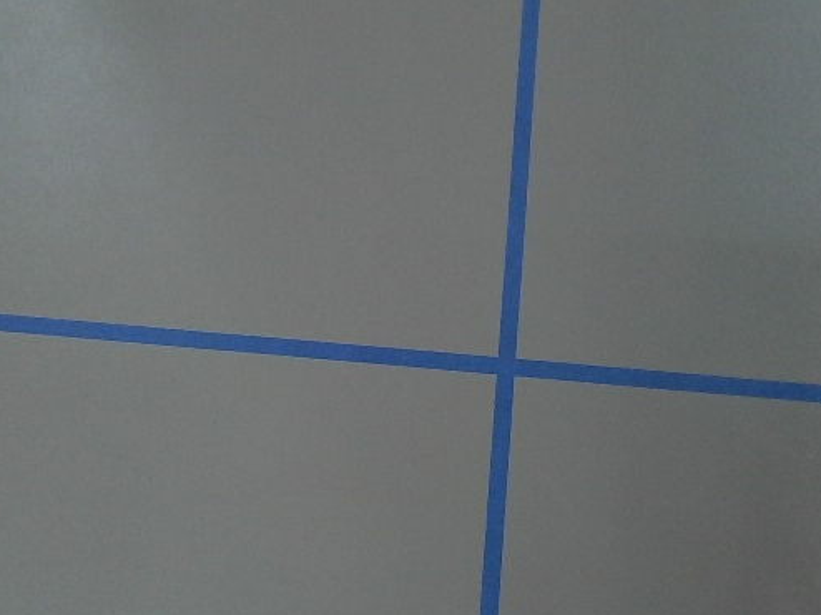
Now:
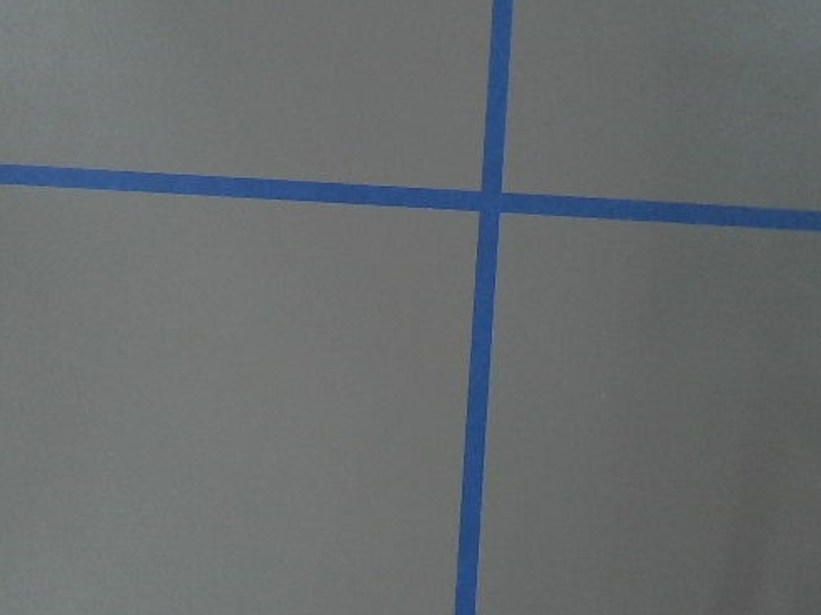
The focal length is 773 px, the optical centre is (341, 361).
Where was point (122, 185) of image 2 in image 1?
[185, 342]
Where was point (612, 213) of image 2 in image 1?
[615, 379]
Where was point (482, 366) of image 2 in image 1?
[498, 513]
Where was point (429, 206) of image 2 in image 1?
[453, 369]
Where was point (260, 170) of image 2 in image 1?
[305, 332]
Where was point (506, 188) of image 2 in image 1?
[519, 355]
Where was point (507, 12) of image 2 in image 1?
[523, 203]
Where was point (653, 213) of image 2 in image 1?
[652, 380]
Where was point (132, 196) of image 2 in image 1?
[193, 352]
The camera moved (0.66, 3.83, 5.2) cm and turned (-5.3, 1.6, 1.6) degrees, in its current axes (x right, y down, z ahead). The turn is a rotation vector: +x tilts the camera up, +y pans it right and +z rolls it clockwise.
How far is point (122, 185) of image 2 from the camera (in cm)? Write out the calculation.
Match in image 1: (185, 342)
Lens distortion: small
With the camera's turn undone = (185, 342) rotated by (5.3, -1.6, -1.6) degrees = (160, 274)
Shift in y = 274 - 185 = 89 px
Pixels from centre = 274 - 361 = -87 px
Depth = (focal length * move down - pixels from centre * move ahead) / shift = (773 * 3.83 - (-87) * 5.2) / 89 = (2960.59 - (-452.4)) / 89 = 3412.99 / 89 = 38.3 cm
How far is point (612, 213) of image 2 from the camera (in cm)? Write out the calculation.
Match in image 1: (615, 379)
Lens distortion: small
With the camera's turn undone = (615, 379) rotated by (5.3, -1.6, -1.6) degrees = (591, 300)
Shift in y = 300 - 213 = 87 px
Pixels from centre = 300 - 361 = -61 px
Depth = (focal length * move down - pixels from centre * move ahead) / shift = (773 * 3.83 - (-61) * 5.2) / 87 = (2960.59 - (-317.2)) / 87 = 3277.79 / 87 = 37.7 cm
